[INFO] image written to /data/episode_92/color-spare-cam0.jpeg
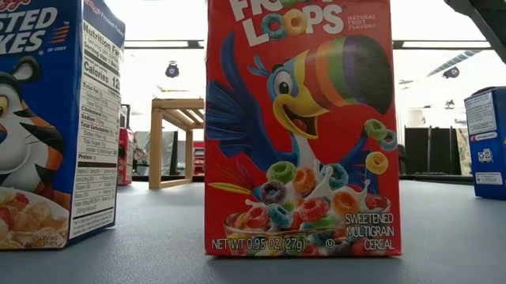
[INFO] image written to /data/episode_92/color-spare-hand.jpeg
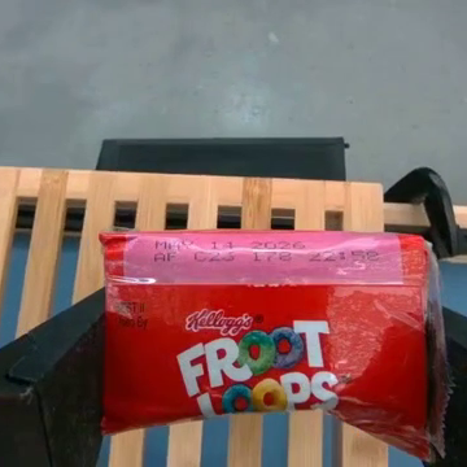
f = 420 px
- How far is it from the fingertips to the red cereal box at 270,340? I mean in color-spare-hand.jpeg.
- about 27 millimetres
